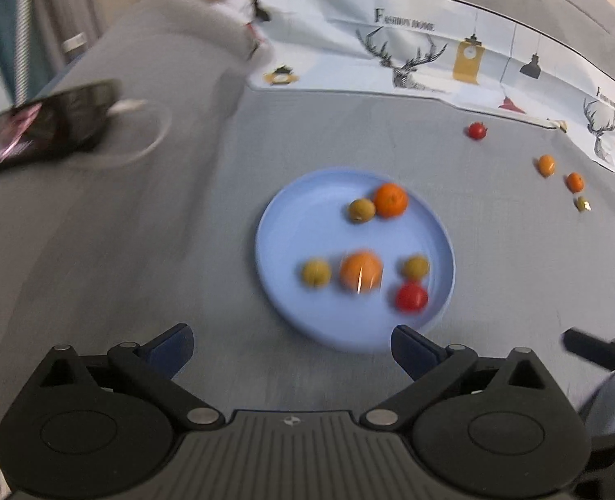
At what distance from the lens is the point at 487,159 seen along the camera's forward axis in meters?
0.408

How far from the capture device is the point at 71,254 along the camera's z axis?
14.0cm

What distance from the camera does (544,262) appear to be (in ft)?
1.056

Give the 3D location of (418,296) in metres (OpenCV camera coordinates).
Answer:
(0.101, 0.042, 0.263)

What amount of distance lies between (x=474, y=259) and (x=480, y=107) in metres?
0.356

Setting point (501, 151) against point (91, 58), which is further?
point (501, 151)

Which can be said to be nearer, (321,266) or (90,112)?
(90,112)

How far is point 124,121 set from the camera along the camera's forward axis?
0.574ft

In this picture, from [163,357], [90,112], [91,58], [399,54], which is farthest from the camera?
[399,54]

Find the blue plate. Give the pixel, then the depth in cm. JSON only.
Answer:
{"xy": [287, 209], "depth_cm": 30.7}

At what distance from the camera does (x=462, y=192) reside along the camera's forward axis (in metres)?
0.368

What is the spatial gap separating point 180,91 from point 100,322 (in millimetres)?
220

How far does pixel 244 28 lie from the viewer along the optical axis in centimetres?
31.2

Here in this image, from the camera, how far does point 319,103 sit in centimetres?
43.9

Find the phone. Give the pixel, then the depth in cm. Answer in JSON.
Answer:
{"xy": [49, 125], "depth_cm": 14.4}

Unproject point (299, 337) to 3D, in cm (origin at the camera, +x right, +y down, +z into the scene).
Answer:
(-0.6, 7.6, 25.5)

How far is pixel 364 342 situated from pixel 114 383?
20.4 cm

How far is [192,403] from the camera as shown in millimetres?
63

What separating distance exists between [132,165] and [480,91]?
64.6 centimetres
